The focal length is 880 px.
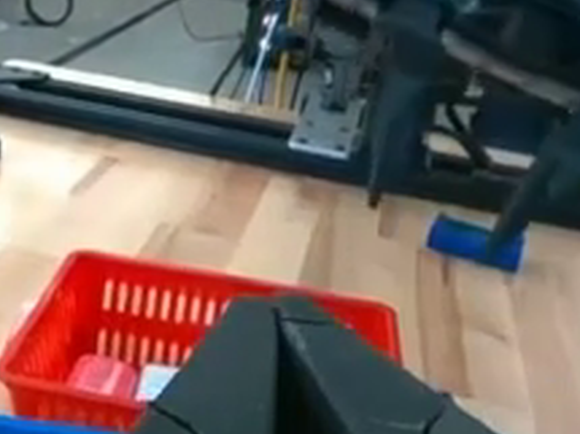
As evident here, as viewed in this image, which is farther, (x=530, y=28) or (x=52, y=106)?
(x=52, y=106)

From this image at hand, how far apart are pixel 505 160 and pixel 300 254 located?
319mm

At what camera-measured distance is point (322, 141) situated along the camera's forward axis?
2.382ft

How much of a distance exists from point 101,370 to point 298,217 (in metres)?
0.283

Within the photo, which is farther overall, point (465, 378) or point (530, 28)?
point (465, 378)

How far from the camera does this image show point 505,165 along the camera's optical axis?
748mm

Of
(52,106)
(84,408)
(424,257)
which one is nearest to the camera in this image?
(84,408)

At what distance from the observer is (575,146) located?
0.366 m

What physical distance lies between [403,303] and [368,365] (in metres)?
0.462

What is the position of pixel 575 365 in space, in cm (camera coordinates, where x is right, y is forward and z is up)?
(15.6, 50.9, -8.2)

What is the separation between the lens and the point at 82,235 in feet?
1.794

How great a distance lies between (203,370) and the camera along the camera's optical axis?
0.082m

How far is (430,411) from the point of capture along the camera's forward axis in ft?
0.248

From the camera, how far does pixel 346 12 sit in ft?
1.285

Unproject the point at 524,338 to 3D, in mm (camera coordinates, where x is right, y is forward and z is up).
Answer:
(133, 525, -69)

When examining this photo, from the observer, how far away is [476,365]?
48.9cm

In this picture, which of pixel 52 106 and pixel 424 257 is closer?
pixel 424 257

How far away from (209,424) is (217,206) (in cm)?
56.2

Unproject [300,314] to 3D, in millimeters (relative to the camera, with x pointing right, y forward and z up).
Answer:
(1, 99, -11)

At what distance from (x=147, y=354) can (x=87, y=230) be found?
0.170 m

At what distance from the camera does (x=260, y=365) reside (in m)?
0.084

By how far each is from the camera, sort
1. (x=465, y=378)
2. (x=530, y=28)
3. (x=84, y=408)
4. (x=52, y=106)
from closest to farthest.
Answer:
(x=84, y=408)
(x=530, y=28)
(x=465, y=378)
(x=52, y=106)

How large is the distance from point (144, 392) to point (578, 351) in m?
0.271
